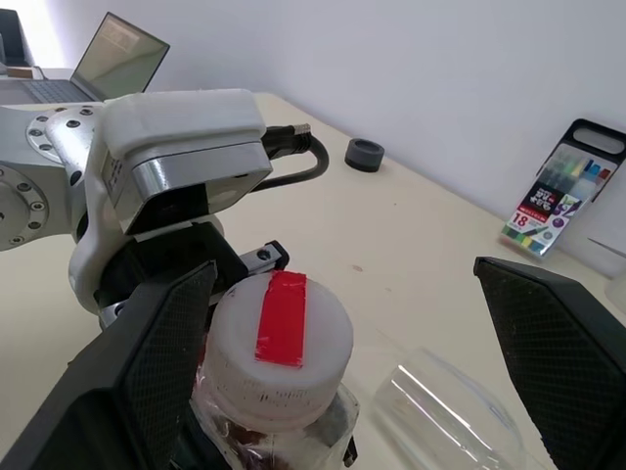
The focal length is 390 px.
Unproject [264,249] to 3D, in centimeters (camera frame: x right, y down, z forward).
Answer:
(-1.9, 0.7, 17.7)

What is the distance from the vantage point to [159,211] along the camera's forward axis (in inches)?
4.59

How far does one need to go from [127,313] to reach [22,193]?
14.5cm

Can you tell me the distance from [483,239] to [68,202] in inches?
20.64

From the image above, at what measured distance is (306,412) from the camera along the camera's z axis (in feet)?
0.344

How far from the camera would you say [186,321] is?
0.082 meters

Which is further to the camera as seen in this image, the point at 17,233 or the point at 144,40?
the point at 144,40

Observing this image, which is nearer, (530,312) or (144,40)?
(530,312)

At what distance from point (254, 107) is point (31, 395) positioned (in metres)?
0.215

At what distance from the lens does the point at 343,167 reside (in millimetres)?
645

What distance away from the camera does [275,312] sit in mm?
107

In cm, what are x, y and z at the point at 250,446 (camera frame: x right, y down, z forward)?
(-1.6, 6.3, 11.3)

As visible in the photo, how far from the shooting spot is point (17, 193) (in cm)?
17.2

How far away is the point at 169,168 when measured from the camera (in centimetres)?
10.3

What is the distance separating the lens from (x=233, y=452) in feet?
0.376

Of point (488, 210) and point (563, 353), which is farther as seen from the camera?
point (488, 210)

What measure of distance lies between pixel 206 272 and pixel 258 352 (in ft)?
0.081

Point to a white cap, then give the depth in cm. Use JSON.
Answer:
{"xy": [328, 338], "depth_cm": 10.7}
